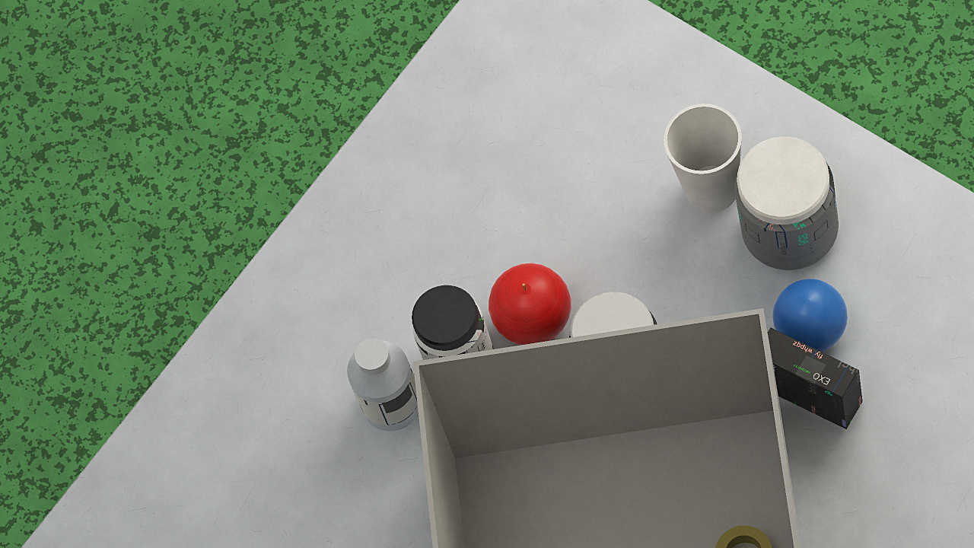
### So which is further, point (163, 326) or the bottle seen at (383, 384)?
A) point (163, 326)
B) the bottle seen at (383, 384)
A

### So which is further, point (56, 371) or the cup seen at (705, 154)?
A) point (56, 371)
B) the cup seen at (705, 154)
A

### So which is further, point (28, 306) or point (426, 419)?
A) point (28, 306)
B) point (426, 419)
A

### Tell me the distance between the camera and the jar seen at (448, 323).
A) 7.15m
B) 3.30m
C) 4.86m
B

